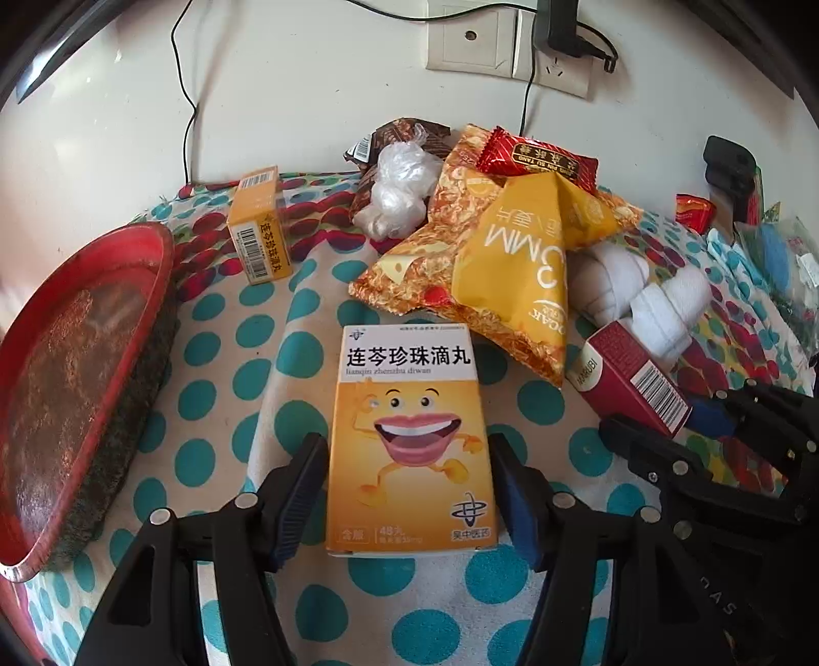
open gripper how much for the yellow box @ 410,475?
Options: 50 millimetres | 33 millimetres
50 millimetres

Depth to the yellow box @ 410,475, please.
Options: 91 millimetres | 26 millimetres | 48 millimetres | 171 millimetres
91 millimetres

